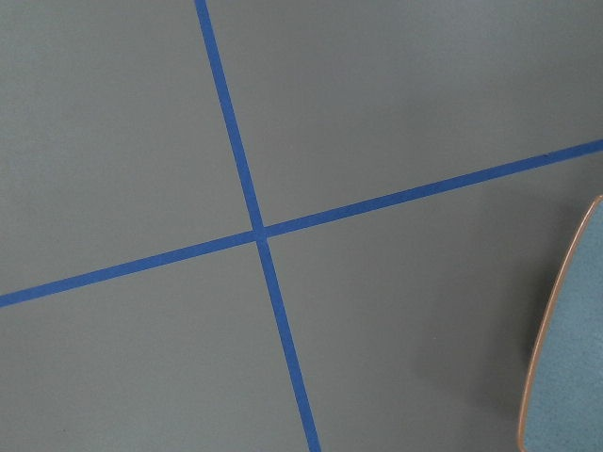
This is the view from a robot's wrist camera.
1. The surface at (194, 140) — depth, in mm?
392 mm
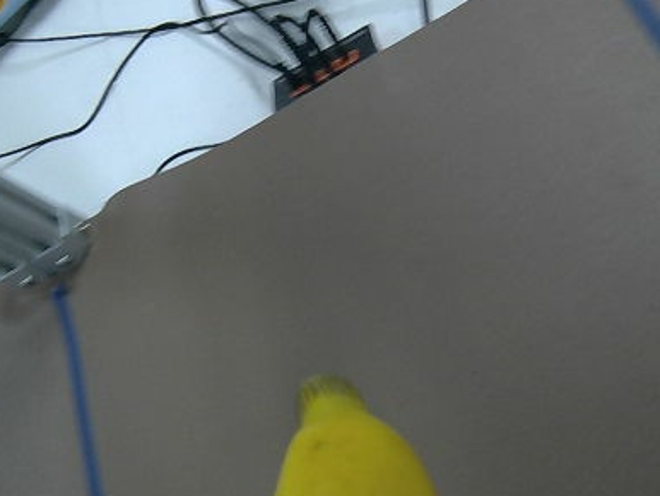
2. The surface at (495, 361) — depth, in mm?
387 mm
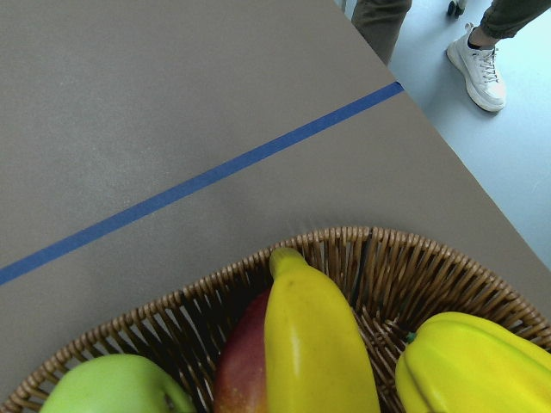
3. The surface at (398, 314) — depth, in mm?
237 mm
